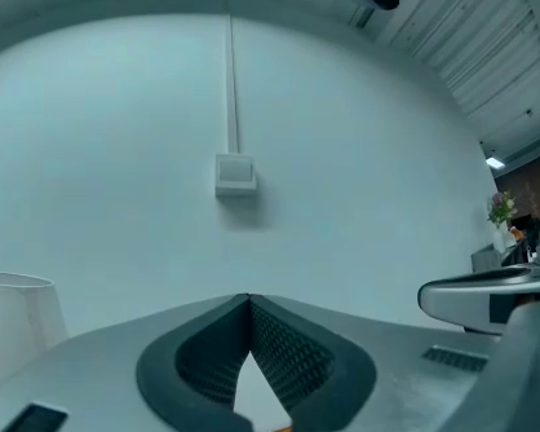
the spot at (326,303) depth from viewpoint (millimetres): 419
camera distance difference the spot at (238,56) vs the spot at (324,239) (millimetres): 78
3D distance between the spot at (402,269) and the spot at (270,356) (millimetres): 574
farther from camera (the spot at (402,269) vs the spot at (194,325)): spot at (402,269)
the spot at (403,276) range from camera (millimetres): 508
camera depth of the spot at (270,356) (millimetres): 92
